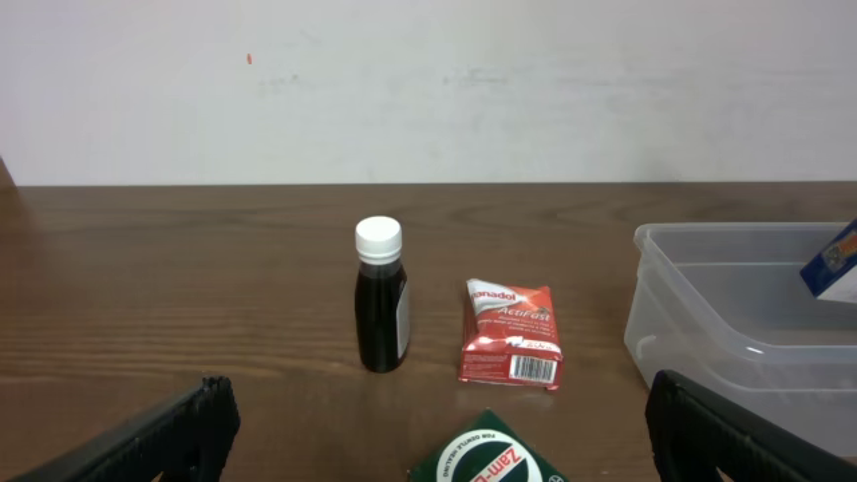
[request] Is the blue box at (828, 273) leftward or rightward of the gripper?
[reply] right
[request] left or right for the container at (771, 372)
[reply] right
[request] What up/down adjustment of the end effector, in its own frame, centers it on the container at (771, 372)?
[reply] 7.8 cm down
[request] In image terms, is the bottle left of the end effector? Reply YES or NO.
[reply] YES
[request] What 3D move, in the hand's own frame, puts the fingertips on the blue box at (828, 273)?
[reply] 28.2 cm right, 8.2 cm down, 19.4 cm forward
